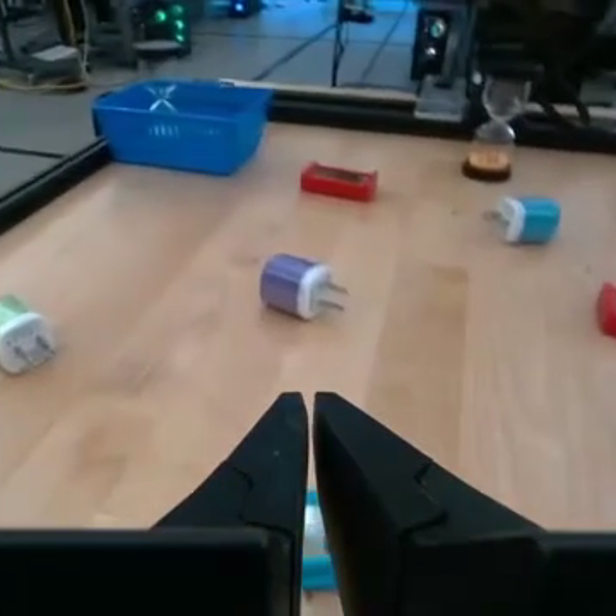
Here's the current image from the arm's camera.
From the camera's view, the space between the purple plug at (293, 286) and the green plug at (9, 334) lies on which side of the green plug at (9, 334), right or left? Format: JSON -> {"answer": "right"}
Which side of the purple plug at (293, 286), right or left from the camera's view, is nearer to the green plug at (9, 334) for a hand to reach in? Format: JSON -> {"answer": "left"}
